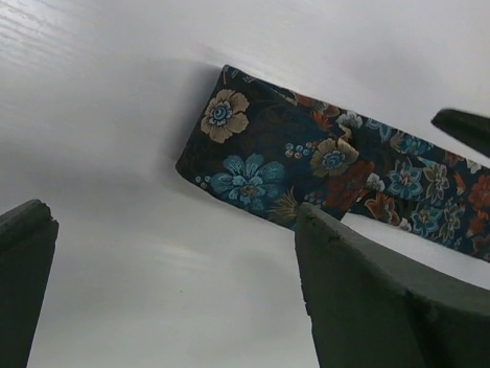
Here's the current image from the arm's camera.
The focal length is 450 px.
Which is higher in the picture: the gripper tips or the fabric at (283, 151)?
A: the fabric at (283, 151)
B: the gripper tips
A
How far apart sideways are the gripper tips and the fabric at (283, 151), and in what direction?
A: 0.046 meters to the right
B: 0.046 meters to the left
A
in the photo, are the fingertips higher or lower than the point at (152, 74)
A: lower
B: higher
A
